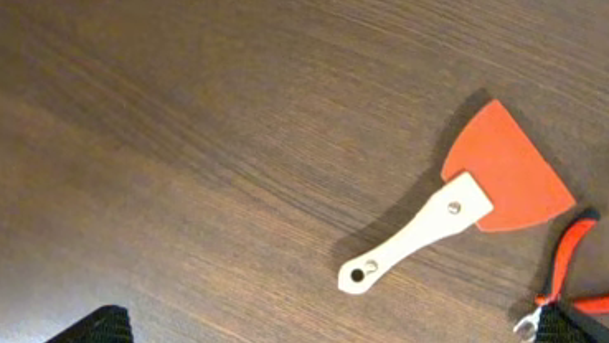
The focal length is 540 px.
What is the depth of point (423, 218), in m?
0.407
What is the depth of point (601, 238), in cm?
40.8
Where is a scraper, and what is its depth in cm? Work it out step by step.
Location: (504, 193)
Opposite edges: (351, 292), (535, 150)
Size in the image = √((535 − 351)² + (292 − 150)²) = 232 px
True size ≈ 17.8 cm
Distance = focal length × true size ÷ size in the image = 540 × 17.8 ÷ 232 = 41.4 cm
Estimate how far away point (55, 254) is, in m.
0.435
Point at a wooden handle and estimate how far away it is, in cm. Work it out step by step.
Location: (459, 205)
Opposite edges: (338, 284), (481, 189)
Size in the image = √((481 − 338)² + (284 − 189)²) = 172 px
True size ≈ 13.0 cm
Distance = focal length × true size ÷ size in the image = 540 × 13.0 ÷ 172 = 40.8 cm
